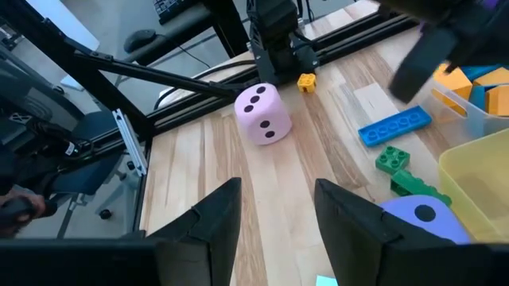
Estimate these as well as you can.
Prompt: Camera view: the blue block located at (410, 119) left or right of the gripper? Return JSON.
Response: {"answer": "right"}

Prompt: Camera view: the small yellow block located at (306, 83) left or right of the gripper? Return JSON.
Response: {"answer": "right"}

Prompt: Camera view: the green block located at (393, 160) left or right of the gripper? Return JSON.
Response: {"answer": "right"}

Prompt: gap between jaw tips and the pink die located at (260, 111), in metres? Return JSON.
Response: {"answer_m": 0.318}

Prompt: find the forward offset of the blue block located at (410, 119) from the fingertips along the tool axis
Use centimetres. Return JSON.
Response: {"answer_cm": 27.3}

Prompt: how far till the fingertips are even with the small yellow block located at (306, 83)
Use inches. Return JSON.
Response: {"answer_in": 16.4}

